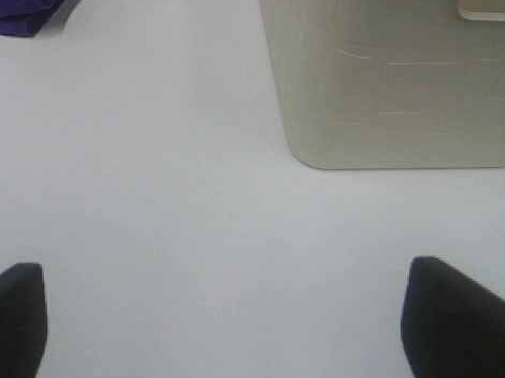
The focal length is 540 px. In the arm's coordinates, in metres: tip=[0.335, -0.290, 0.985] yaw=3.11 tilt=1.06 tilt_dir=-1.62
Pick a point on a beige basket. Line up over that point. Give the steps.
Beige basket: at (406, 60)
Spot straight below the gripper: below the picture
Offset right in the picture ≈ 0.122 m
Offset up in the picture ≈ 0.207 m
Picture right, in the arm's axes = (cos(yaw), sin(yaw)) = (cos(3.11), sin(3.11)) = (-1.000, 0.032)
Picture up, in the arm's axes = (-sin(yaw), cos(yaw)) = (-0.032, -1.000)
Move = offset right · picture right + offset up · picture up = 0.122 · (-1.000, 0.032) + 0.207 · (-0.032, -1.000) = (-0.129, -0.203) m
New position = tip + move = (0.335, -0.290) + (-0.129, -0.203) = (0.206, -0.493) m
Length of the move = √((-0.129)² + (-0.203)²) = 0.241 m
Already lined up (within 0.02 m)? 0.241 ≥ 0.02, so no
